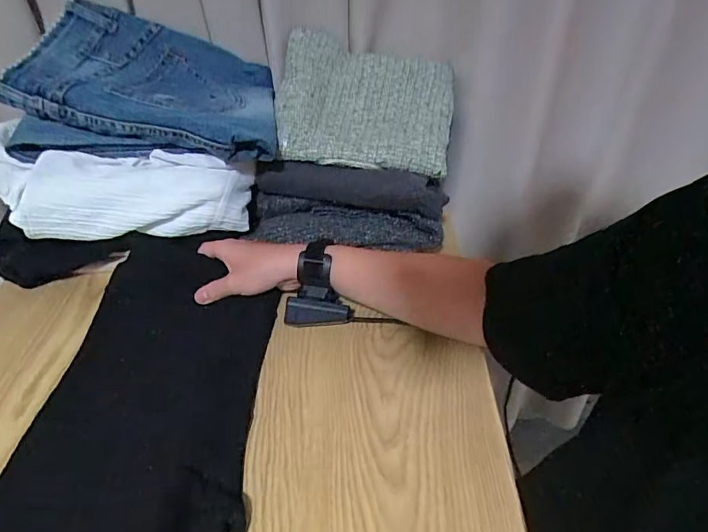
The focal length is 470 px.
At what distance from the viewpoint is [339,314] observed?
51.6 centimetres

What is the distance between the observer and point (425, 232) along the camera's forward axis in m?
0.591

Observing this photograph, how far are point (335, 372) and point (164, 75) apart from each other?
44.0 centimetres

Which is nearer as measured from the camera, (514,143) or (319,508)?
(319,508)

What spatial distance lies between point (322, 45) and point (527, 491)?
0.572 m

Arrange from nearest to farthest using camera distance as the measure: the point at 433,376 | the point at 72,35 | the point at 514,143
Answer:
the point at 433,376 < the point at 72,35 < the point at 514,143

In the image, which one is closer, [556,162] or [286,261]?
[286,261]

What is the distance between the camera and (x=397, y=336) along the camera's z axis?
1.724 feet

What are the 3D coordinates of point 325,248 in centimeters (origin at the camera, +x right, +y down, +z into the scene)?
(-3.1, -1.9, 49.7)

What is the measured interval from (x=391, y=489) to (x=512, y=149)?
0.493 metres

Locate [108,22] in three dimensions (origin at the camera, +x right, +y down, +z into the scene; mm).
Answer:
(-306, -304, 572)

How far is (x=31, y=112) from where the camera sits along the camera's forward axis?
52.1cm

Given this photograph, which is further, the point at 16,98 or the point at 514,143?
the point at 514,143

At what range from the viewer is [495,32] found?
0.615 meters

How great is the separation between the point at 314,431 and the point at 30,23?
1.997ft

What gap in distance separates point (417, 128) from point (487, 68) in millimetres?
147

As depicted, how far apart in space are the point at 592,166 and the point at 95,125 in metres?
0.661

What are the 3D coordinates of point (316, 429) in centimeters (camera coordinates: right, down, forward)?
(-3.5, 15.2, 43.7)

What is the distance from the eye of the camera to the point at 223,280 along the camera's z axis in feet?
1.743

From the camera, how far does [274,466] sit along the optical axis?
408 mm

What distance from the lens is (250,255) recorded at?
1.714 ft

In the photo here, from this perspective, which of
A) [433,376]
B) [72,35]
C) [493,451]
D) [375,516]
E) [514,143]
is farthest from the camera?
[514,143]

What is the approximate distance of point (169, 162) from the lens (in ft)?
1.765
